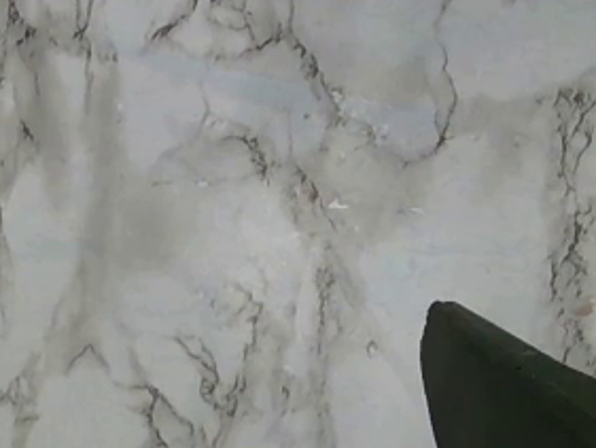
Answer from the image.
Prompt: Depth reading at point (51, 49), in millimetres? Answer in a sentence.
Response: Point (51, 49) is at a depth of 279 mm.

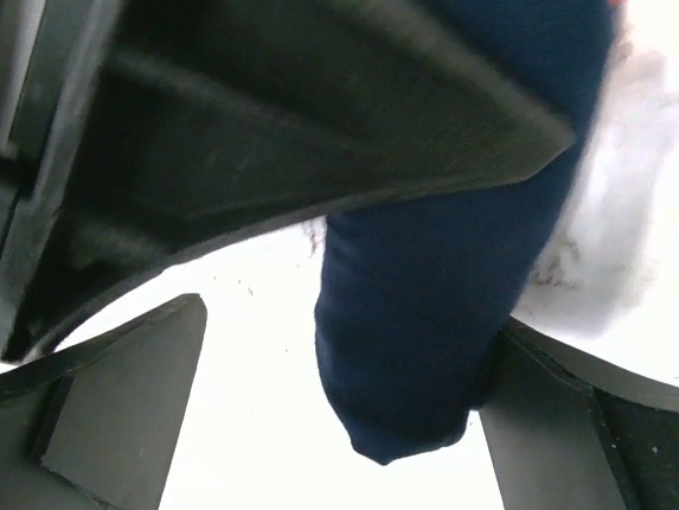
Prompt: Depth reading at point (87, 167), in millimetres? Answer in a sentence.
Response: Point (87, 167) is at a depth of 72 mm.

